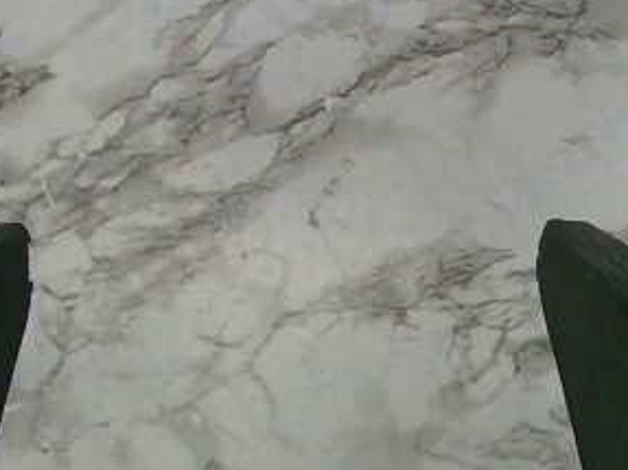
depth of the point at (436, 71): 46.2 cm
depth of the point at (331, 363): 47.6 cm
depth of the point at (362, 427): 46.9 cm
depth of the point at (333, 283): 47.8 cm
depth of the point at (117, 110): 53.0 cm
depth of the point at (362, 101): 47.5 cm
